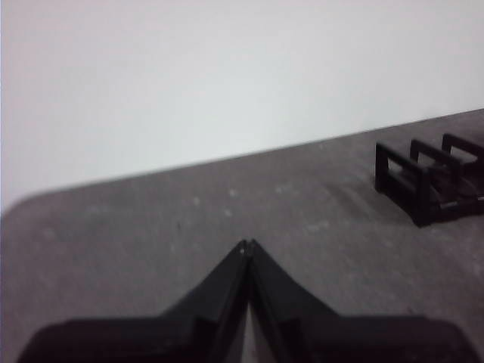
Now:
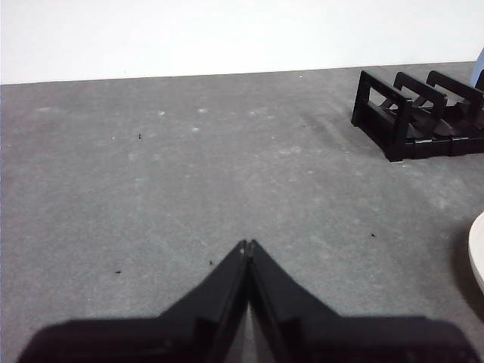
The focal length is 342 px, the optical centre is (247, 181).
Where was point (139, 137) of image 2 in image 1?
[178, 227]
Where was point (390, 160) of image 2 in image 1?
[419, 226]
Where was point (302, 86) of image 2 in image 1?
[323, 157]
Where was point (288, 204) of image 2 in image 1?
[322, 284]
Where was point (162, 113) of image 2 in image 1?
[197, 200]
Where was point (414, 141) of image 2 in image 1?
[439, 205]
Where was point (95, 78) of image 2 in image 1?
[136, 173]
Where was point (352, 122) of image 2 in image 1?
[375, 188]
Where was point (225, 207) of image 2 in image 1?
hidden
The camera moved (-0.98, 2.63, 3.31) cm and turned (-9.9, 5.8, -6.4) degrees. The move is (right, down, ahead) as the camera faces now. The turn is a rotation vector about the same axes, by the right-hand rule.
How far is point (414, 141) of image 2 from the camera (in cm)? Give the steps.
Same point in image 1: (439, 205)
Lens distortion: small
With the camera's turn undone = (439, 205) rotated by (9.9, -5.8, 6.4) degrees = (395, 164)
Disparity in y = 164 - 141 = 23 px
Pixels from centre = 164 - 181 = -17 px
Depth = (focal length * move down - pixels from centre * move ahead) / disparity = (342 * 2.63 - (-17) * 3.31) / 23 = (899.46 - (-56.27)) / 23 = 955.73 / 23 = 41.6 cm
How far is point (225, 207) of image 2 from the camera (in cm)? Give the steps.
Same point in image 1: hidden, so can't triangulate
Depth by eye: about 34.3 cm
